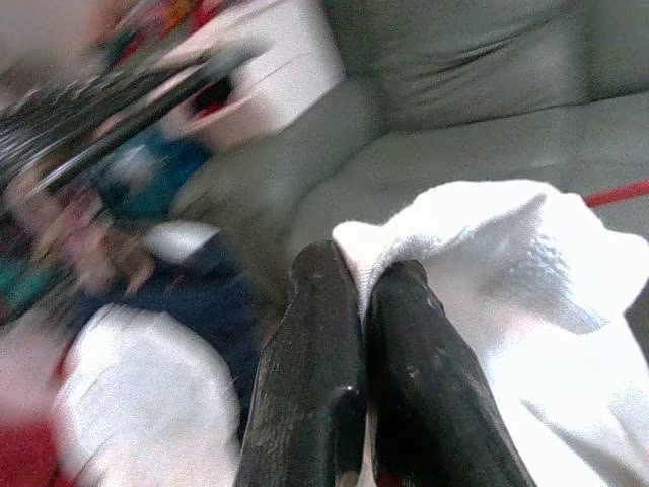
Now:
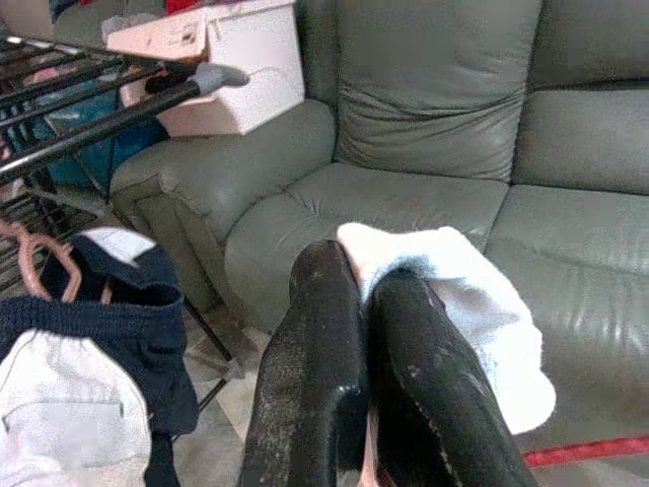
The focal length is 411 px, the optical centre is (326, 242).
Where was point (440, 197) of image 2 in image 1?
[504, 137]
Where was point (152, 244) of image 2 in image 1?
[211, 235]
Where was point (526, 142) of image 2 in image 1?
[594, 53]
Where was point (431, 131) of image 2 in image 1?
[479, 72]
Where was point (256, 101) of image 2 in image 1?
[292, 92]
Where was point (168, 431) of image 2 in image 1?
hidden
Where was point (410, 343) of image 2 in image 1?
on the gripper
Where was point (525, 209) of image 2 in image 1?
[608, 125]
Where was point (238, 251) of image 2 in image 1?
[304, 239]
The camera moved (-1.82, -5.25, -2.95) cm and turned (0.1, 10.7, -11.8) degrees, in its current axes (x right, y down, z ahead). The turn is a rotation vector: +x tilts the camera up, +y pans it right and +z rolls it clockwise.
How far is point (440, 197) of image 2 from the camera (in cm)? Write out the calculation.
In image 1: (504, 137)
Lens distortion: small
Corrected for the turn = (504, 137) rotated by (-0.1, -10.7, 11.8) degrees = (435, 173)
Parallax in y = 173 - 197 = -24 px
Pixels from centre = 173 - 242 = -69 px
Depth = (focal length × move down - pixels from centre × move ahead) / parallax = (411 × (-5.25) - (-69) × (-2.95)) / (-24) = (-2157.75 - 203.55) / (-24) = -2361.3 / (-24) = 98.4 cm
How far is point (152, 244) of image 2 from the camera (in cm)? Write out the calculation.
In image 1: (211, 235)
Lens distortion: small
Corrected for the turn = (211, 235) rotated by (-0.1, -10.7, 11.8) degrees = (127, 202)
Parallax in y = 202 - 244 = -42 px
Pixels from centre = 202 - 242 = -40 px
Depth = (focal length × move down - pixels from centre × move ahead) / parallax = (411 × (-5.25) - (-40) × (-2.95)) / (-42) = (-2157.75 - 118) / (-42) = -2275.75 / (-42) = 54.2 cm
